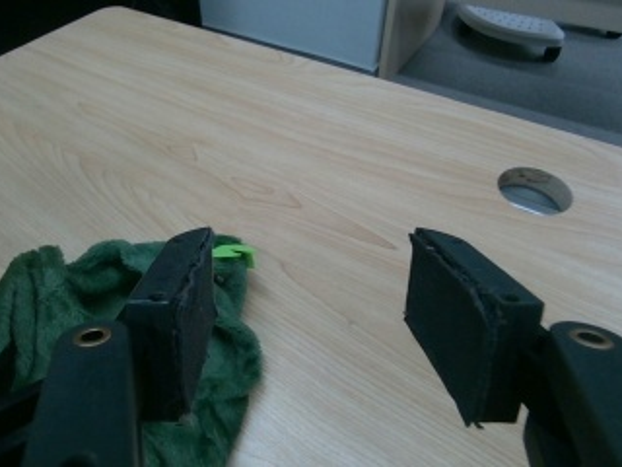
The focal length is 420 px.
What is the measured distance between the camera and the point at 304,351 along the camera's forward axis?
230 millimetres

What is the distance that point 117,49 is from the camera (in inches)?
18.01

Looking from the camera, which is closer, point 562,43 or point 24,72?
point 24,72

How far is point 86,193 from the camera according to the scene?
0.306 m

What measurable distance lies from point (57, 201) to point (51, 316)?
12.8cm

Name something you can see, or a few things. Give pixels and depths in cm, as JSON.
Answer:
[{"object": "cloth", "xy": [47, 292], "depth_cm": 20.9}]

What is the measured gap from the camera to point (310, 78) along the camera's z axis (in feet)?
1.361

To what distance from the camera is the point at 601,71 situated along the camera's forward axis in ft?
4.931

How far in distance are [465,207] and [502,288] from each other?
9.55 inches

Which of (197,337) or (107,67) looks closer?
(197,337)

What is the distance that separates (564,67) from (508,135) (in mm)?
1449

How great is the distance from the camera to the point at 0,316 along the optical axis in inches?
7.51

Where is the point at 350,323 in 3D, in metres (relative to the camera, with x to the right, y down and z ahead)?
(0.022, 0.051, 0.242)

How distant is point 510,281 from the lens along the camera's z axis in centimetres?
7.8

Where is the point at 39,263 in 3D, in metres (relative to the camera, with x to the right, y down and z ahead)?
(-0.144, 0.016, 0.212)

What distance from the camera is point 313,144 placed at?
0.347 metres

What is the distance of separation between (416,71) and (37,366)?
1.537 metres

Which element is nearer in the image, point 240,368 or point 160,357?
point 160,357
